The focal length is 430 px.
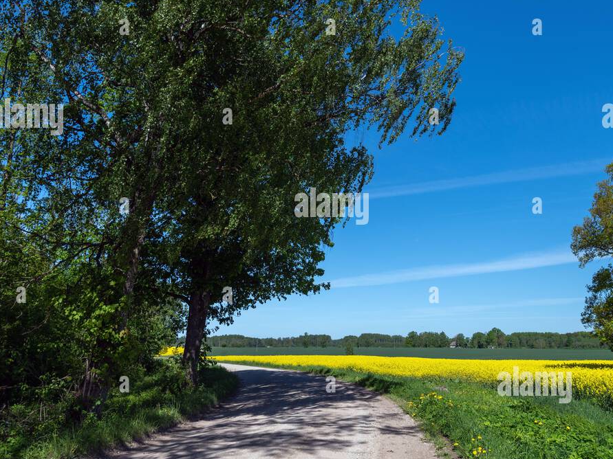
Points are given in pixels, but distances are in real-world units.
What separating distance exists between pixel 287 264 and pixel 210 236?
8.41 m

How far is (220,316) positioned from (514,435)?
17.6 metres

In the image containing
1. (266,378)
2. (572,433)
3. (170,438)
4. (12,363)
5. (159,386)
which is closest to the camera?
(572,433)

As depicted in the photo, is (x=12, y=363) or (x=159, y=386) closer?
(x=12, y=363)

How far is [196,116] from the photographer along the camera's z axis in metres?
12.5

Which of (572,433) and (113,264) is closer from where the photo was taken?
(572,433)

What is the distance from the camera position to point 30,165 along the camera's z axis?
1384cm

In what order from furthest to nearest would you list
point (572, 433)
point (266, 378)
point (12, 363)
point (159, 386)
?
point (266, 378)
point (159, 386)
point (12, 363)
point (572, 433)

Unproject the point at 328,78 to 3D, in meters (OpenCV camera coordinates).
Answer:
(0.77, -5.10, 14.59)

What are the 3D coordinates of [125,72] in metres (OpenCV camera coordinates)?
(-4.93, -4.29, 12.14)

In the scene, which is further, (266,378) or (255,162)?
(266,378)

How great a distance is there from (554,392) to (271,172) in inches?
638

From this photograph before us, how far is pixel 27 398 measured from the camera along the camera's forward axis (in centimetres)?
1280

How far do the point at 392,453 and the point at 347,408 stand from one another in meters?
6.37

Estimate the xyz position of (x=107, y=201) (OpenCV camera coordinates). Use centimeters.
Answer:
(-547, -76, 1220)

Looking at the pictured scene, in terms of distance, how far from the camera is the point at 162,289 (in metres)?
19.7

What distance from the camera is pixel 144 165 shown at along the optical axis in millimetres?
12501

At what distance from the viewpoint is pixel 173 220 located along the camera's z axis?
46.8 ft

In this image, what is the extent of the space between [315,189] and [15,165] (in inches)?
375

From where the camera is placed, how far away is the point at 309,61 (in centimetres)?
1394

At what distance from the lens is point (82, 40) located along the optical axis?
12332 millimetres

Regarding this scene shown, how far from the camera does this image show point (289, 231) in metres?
14.2

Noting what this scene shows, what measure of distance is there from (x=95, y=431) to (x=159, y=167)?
7065mm
